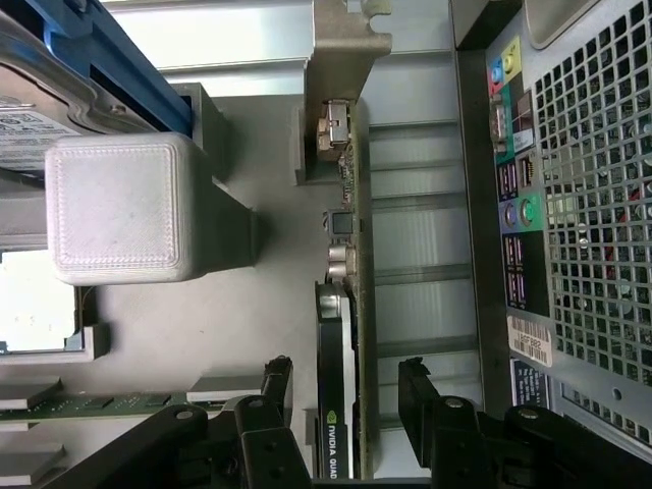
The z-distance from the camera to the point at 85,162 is 74 mm.
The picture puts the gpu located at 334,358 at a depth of 139 mm.
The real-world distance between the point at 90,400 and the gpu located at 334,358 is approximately 143 mm.
